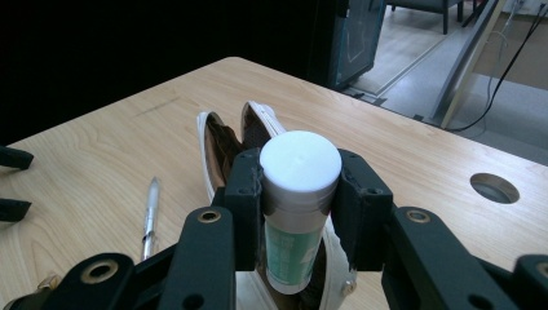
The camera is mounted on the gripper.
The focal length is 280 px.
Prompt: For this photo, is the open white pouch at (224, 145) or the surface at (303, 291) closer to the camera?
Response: That would be the surface at (303, 291).

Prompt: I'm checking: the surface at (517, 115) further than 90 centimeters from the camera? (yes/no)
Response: yes

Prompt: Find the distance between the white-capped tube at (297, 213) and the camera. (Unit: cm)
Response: Estimated at 8.9 centimeters.

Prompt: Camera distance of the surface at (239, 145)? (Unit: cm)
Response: About 31.9 centimeters from the camera.

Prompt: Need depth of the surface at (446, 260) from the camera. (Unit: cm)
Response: Around 5.6 centimeters.

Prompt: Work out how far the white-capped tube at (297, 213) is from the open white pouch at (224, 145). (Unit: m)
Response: It comes to 0.229 meters.

